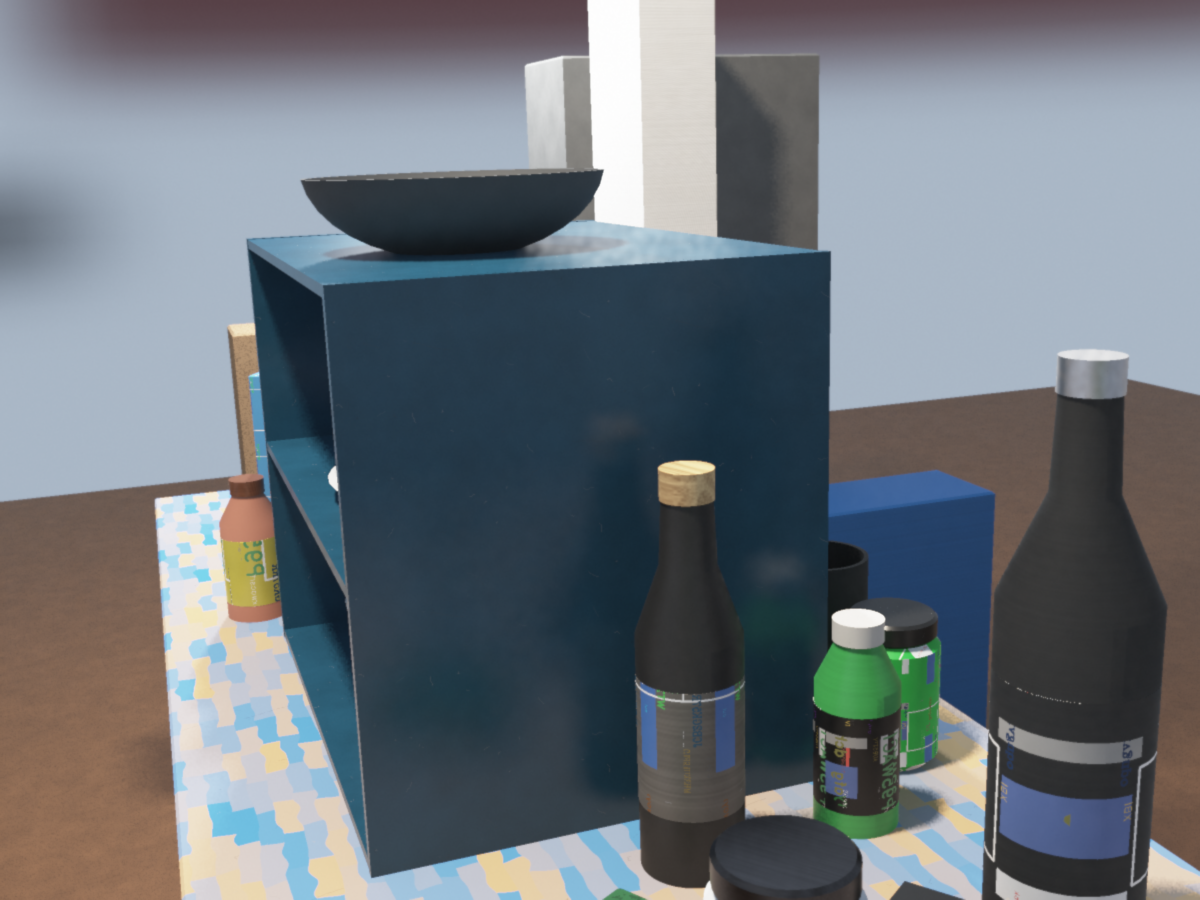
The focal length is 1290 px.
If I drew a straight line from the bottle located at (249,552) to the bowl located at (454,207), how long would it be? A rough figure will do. 48 cm
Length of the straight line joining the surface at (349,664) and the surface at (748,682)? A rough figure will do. 37 cm
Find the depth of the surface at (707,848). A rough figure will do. 71 cm
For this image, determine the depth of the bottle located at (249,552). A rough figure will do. 112 cm
